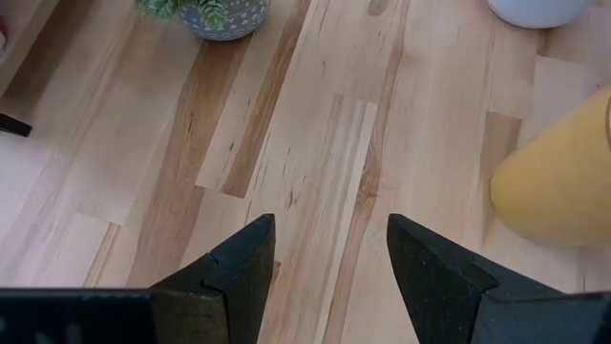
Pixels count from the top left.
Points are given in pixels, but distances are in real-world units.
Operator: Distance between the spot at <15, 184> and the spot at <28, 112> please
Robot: 6.7 centimetres
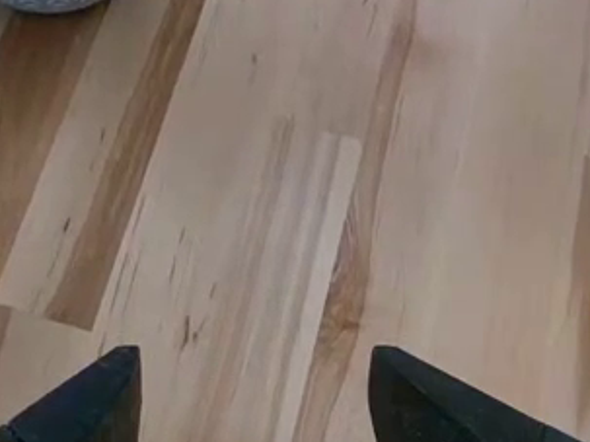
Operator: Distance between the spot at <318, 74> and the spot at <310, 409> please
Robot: 14.9 centimetres
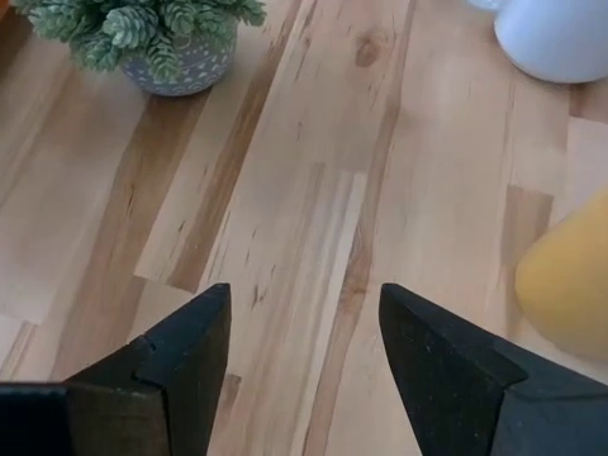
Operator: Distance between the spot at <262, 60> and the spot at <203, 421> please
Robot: 30.3 centimetres
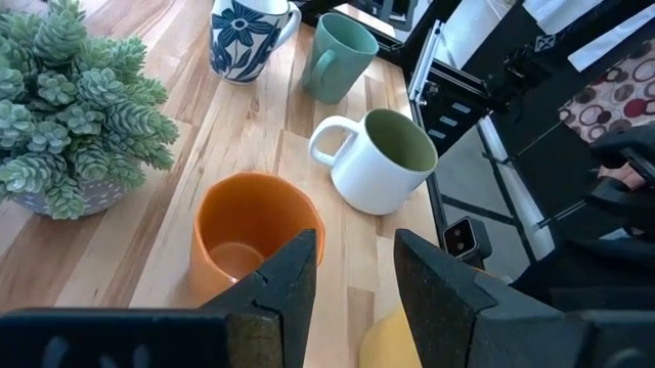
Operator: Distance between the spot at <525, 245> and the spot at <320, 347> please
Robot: 224.3 centimetres
